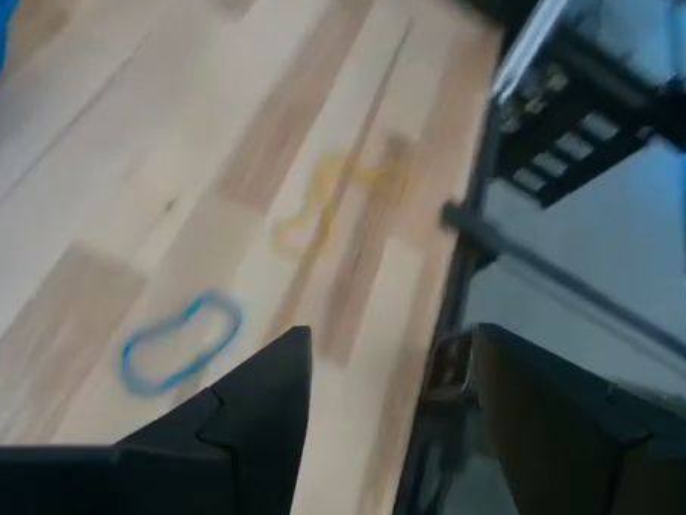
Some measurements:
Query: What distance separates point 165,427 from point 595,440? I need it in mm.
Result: 55 mm
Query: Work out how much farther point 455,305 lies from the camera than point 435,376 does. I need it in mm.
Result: 52 mm
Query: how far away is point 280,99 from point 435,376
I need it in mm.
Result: 237 mm
